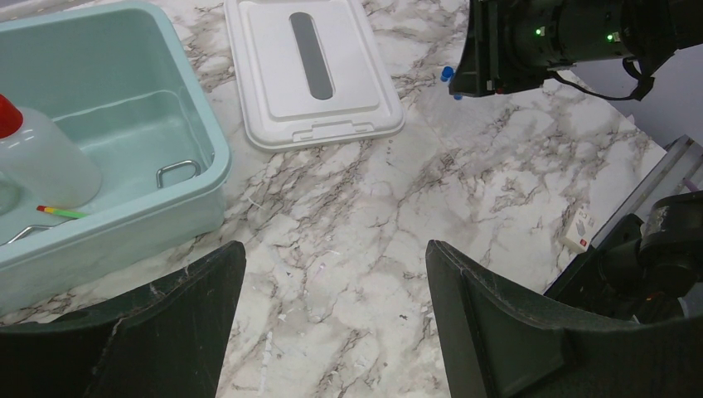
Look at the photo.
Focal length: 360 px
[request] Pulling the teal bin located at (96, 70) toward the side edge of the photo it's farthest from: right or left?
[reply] Right.
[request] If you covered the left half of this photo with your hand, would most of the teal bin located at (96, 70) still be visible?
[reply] No.
